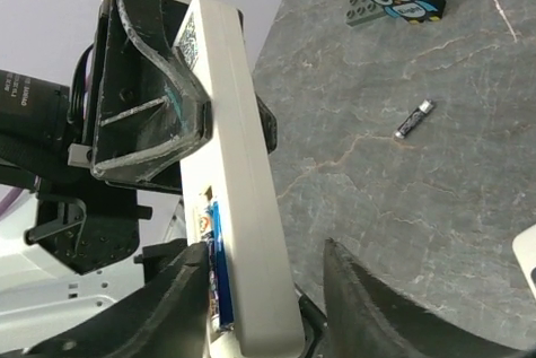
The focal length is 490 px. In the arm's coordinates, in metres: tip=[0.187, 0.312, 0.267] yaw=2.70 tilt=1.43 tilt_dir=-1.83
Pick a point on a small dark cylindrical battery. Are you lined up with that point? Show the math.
Small dark cylindrical battery: pixel (414, 118)
Going straight down, the gripper lands at: (266, 251)
Offset right in the picture ≈ -0.096 m (measured in the arm's xy plane; from this camera angle, the point appears right of the landing spot)
Offset up in the picture ≈ 0.205 m
Picture right, in the arm's axes = (cos(yaw), sin(yaw)) = (cos(2.70), sin(2.70)) = (-0.904, 0.427)
Picture up, in the arm's axes = (-sin(yaw), cos(yaw)) = (-0.427, -0.904)
Move = offset right × picture right + offset up × picture up = -0.096 × (-0.904, 0.427) + 0.205 × (-0.427, -0.904) = (-0.001, -0.226) m
Target = tip + move = (0.187, 0.312) + (-0.001, -0.226) = (0.186, 0.086) m
Length of the move = √((-0.001)² + (-0.226)²) = 0.226 m
Lined up (within 0.02 m)? 0.226 ≥ 0.02, so no
